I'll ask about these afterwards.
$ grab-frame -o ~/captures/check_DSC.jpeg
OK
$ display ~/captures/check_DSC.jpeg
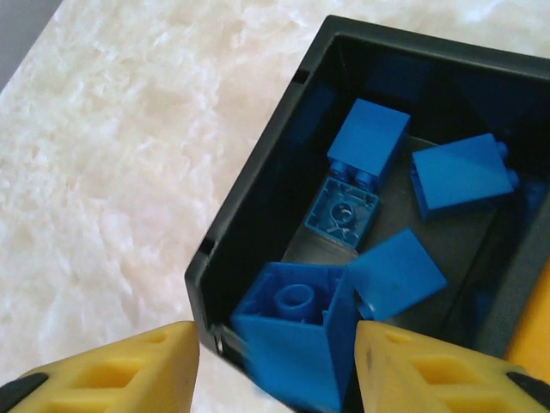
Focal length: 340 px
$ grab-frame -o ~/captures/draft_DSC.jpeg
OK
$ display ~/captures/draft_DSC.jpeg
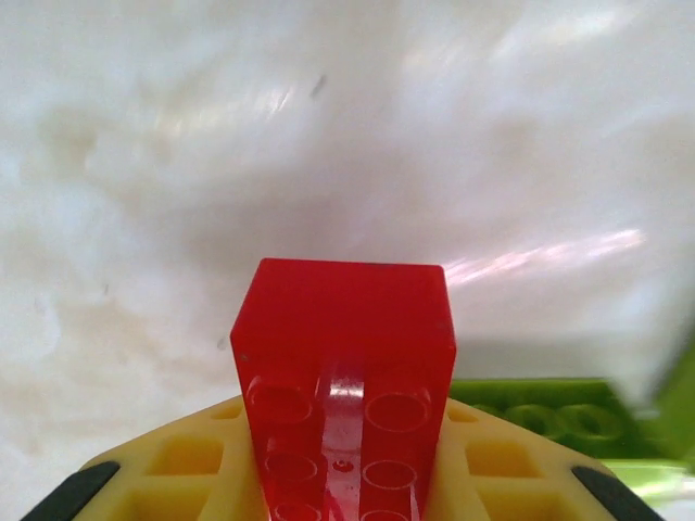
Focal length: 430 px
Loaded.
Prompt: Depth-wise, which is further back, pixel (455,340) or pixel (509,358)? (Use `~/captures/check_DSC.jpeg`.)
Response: Pixel (455,340).

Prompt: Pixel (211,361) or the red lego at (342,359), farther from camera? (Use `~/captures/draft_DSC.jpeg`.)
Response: Pixel (211,361).

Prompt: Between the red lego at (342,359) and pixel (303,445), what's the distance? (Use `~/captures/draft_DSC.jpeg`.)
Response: 2.1 centimeters.

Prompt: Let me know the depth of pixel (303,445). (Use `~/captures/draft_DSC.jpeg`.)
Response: 7.2 centimeters.

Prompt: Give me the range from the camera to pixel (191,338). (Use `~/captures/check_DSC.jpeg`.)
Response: 8.6 centimeters.

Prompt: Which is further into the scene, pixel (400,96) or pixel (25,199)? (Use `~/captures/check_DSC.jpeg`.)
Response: Pixel (25,199).

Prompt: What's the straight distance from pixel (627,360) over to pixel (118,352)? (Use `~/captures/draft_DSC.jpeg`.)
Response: 16.1 centimeters.

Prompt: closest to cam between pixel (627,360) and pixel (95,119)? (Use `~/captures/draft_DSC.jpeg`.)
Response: Pixel (95,119).

